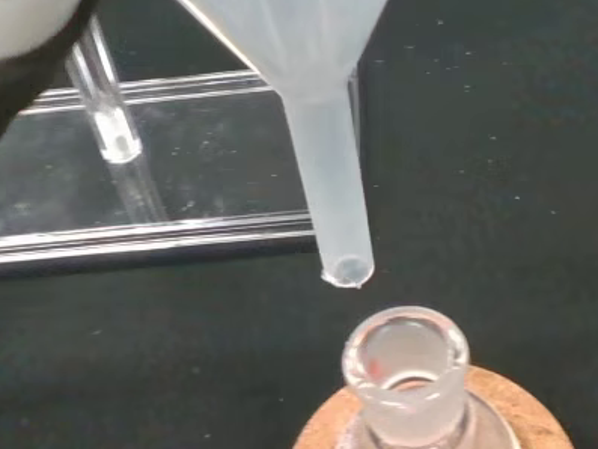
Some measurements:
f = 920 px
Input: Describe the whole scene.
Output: A translucent, whitish plastic funnel points down near the open neck of a clear glass vessel, which sits on a round tan base. Behind the funnel on the left is a clear, rectangular transparent item with shiny edges, and a clear rod or tube is over it. Everything is on or above a dark tabletop scattered with small pale specks, and part of a black and white object shows at the upper left edge.
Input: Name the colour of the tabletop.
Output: Very dark, blackish green
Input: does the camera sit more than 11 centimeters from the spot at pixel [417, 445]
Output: Yes.
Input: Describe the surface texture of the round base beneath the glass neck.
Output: It has a speckled, grainy texture like cork.
